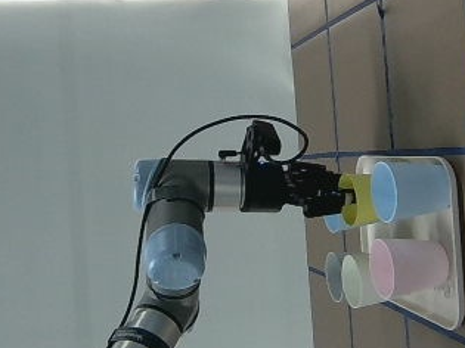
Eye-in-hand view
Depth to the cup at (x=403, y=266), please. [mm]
The camera is 856 mm from the cup at (x=403, y=266).
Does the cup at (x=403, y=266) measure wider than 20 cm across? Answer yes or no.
No
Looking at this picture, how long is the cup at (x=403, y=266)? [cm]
About 10.1 cm, I think.
